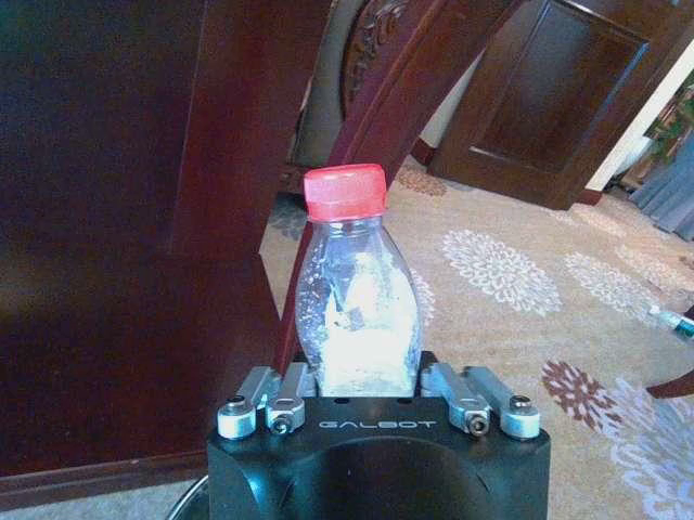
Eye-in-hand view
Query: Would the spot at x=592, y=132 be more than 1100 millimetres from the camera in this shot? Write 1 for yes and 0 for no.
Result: 1
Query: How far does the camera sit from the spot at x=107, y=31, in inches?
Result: 22.3 inches
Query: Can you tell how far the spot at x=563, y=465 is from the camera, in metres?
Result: 0.846 metres
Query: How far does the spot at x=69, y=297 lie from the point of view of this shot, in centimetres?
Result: 66.0 centimetres
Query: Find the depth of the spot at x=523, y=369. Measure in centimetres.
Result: 105.0 centimetres
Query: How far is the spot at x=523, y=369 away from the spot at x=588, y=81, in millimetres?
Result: 1433 millimetres
